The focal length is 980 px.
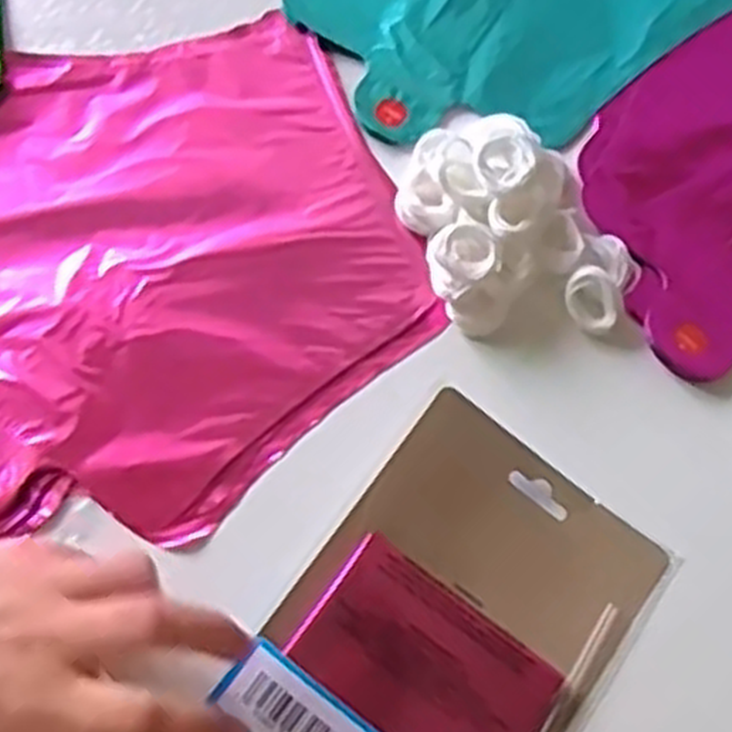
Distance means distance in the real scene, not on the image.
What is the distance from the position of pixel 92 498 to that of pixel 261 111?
0.199 metres

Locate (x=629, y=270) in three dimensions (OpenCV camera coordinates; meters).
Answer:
(0.120, -0.044, 0.438)

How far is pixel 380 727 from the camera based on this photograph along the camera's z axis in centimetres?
36.8

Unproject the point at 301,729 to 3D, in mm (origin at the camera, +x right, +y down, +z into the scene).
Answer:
(-23, 132, 367)

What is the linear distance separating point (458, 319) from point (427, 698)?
0.156 meters

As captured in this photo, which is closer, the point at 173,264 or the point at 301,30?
the point at 173,264

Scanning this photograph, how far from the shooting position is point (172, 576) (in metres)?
0.396

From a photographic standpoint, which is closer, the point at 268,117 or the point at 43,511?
the point at 43,511

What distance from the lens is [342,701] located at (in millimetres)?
370

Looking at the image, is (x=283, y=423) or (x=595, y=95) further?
(x=595, y=95)

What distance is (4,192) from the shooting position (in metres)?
0.458

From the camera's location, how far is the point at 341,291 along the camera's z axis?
436 mm

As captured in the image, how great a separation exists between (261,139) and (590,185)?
0.522 ft

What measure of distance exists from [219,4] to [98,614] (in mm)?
316

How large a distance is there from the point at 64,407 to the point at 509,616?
20.2 cm

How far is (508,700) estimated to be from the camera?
0.373m

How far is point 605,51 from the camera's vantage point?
48.8 centimetres

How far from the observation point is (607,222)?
0.447 metres

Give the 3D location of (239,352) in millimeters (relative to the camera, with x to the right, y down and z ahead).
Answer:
(-54, -6, 426)

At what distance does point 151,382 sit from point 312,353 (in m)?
0.070

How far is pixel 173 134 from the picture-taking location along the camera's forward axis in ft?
1.543
